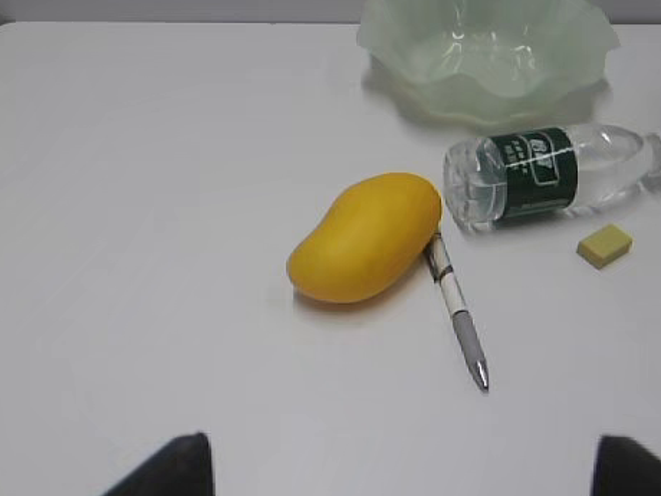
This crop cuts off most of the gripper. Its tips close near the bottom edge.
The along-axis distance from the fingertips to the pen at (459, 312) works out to 31 centimeters.
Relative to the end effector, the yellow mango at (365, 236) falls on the left.
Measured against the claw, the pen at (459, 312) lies right.
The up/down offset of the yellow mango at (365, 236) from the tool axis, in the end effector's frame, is 5 centimeters down.
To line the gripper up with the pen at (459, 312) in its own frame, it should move 4 centimeters right and 10 centimeters down.
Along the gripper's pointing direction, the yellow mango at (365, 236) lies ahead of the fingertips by 31 centimeters.
